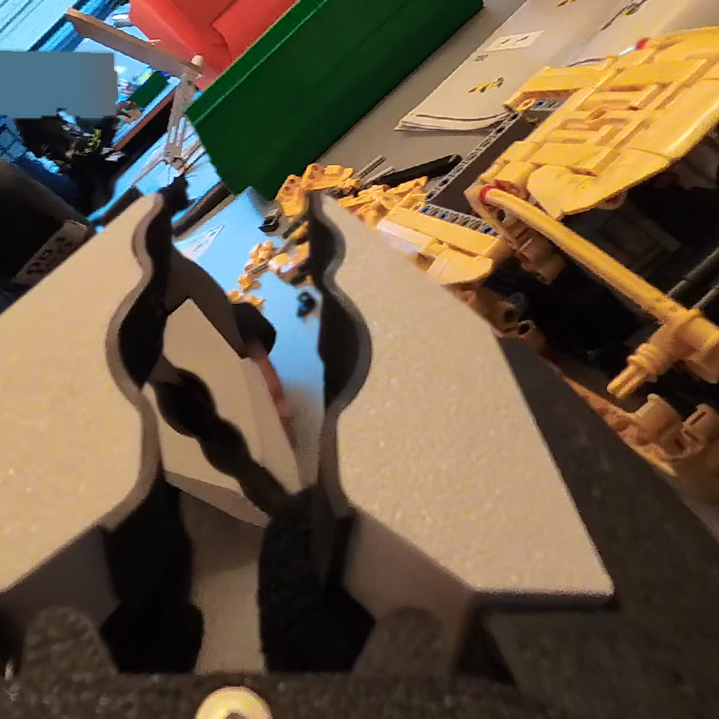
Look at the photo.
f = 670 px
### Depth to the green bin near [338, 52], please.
~22.2 inches

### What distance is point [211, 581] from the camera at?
~11.0 inches

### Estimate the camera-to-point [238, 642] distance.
~9.7 inches

